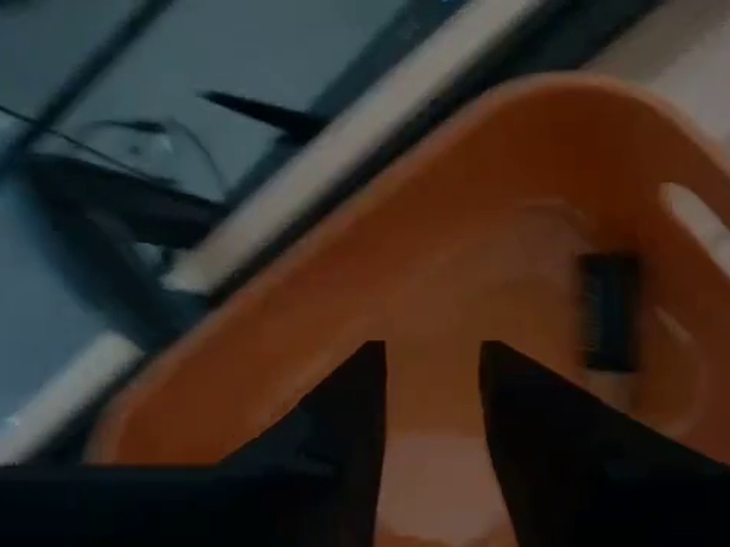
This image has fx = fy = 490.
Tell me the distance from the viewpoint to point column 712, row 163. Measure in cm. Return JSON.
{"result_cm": 8.4}
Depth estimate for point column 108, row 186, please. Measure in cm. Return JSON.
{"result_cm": 17.7}
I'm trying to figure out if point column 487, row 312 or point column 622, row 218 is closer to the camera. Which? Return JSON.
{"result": "point column 622, row 218"}
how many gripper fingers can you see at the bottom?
two
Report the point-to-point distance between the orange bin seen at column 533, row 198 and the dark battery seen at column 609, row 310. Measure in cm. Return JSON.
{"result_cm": 3.8}
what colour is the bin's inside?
orange
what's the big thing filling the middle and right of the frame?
a plastic bin
